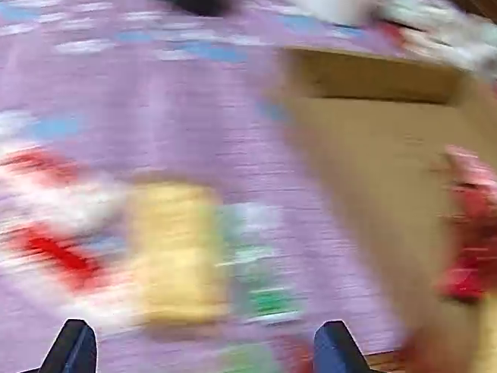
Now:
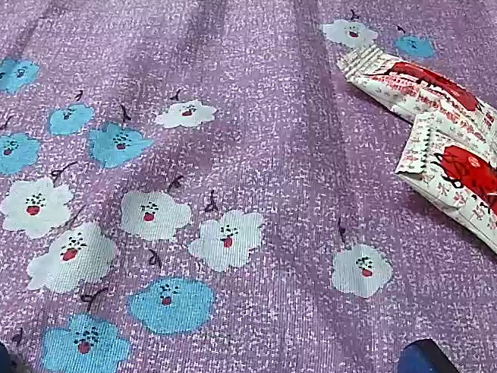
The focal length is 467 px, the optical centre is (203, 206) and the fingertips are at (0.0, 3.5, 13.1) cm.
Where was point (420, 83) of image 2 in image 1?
[39, 165]
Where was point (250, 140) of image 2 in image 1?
out of view
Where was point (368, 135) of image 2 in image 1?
out of view
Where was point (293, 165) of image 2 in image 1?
out of view
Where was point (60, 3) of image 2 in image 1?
out of view
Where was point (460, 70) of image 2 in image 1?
[92, 143]
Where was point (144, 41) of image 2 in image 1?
out of view
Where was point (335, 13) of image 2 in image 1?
out of view
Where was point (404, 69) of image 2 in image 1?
[28, 155]
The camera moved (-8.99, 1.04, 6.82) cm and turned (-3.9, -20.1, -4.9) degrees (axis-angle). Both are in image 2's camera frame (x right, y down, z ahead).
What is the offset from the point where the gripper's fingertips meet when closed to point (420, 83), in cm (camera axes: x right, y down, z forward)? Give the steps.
Same point in image 1: (39, 165)
Lens distortion: too large to triangulate
Depth by eye: about 16.0 cm
Right of the camera: about 8.3 cm
Down from the camera: about -4.7 cm
From the fingertips = (right, down, depth) - fingertips = (8.3, -4.7, 16.0) - (0.0, 3.5, 13.1) = (8.3, -8.2, 2.9) cm
Would closing now pinch that exact spot? no
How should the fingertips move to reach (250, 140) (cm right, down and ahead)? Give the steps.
Same point in image 1: out of view, so can't triangulate
Depth by eye: about 15.6 cm
Right of the camera = (x - centre x) * depth / focal length = (250 - 203) * 15.6 / 467 = 1.6 cm
Down from the camera = (y - centre y) * depth / focal length = (140 - 206) * 15.6 / 467 = -2.2 cm
From the fingertips = (right, down, depth) - fingertips = (1.6, -2.2, 15.6) - (0.0, 3.5, 13.1) = (1.6, -5.7, 2.5) cm
Would closing now pinch that exact spot? no
